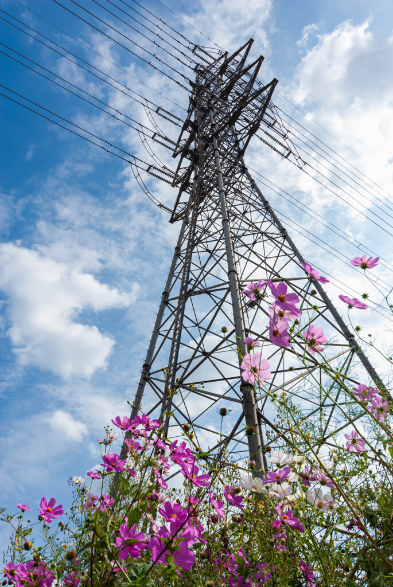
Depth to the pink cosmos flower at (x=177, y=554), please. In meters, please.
By my estimate, the pink cosmos flower at (x=177, y=554) is 0.574 meters from the camera.
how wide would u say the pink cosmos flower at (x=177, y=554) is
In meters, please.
The pink cosmos flower at (x=177, y=554) is roughly 0.072 meters across.
